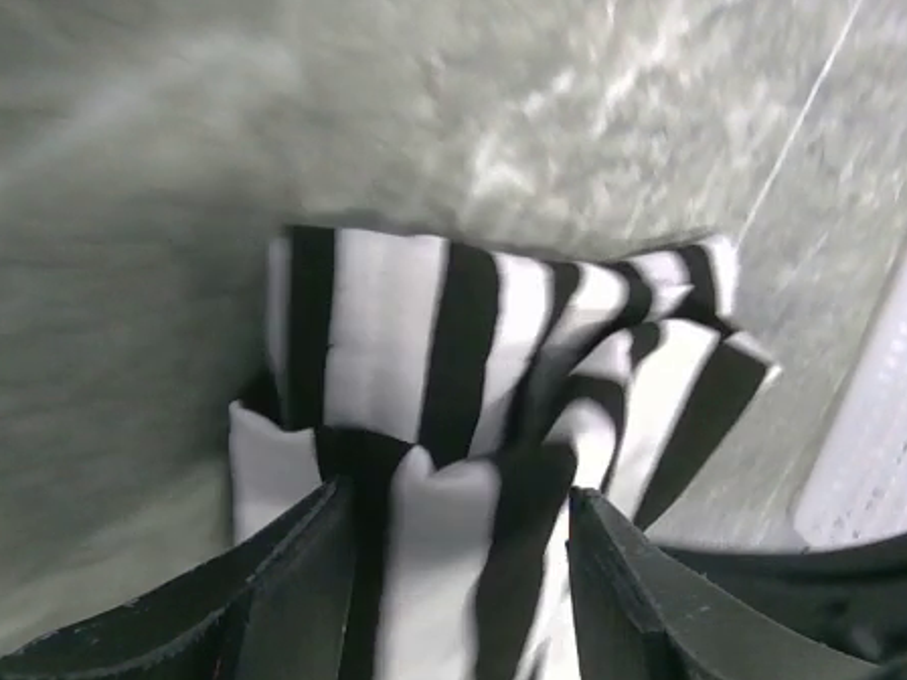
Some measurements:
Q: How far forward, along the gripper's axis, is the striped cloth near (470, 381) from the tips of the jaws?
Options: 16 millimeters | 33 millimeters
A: 33 millimeters
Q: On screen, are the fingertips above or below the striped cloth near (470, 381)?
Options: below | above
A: below
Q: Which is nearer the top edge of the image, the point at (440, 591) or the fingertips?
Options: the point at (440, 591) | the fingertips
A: the fingertips
